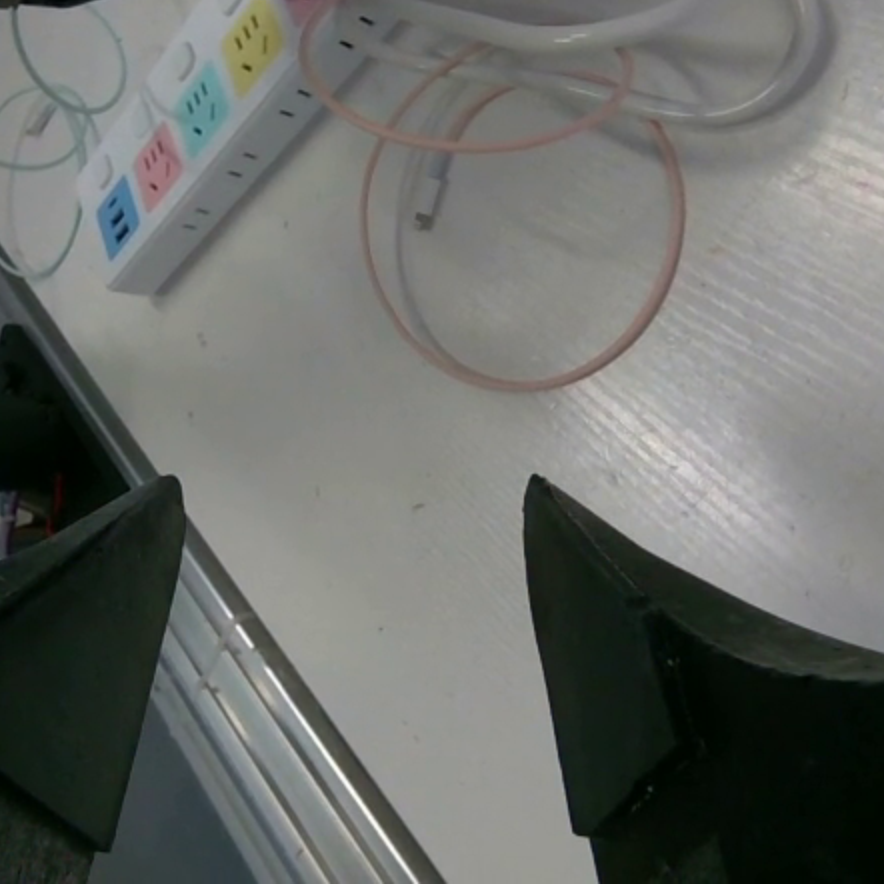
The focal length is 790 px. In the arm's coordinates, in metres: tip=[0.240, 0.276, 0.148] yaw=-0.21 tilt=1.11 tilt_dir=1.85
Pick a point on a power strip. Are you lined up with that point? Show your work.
Power strip: pixel (227, 103)
Spot straight below the gripper: (664, 471)
Gap right in the image ~ -0.183 m
Gap up in the image ~ 0.159 m
Image right, in the arm's axes = (cos(yaw), sin(yaw)) = (cos(-0.21), sin(-0.21)) = (0.978, -0.208)
Image up, in the arm's axes = (-sin(yaw), cos(yaw)) = (0.208, 0.978)
Move = gap right * image right + gap up * image up = -0.183 * (0.978, -0.208) + 0.159 * (0.208, 0.978) = (-0.146, 0.194) m
Target = tip + move = (0.240, 0.276) + (-0.146, 0.194) = (0.094, 0.470) m
Distance to move = sqrt((-0.146)**2 + 0.194**2) = 0.243 m
Lined up (within 0.02 m)? 0.243 >= 0.02, so no
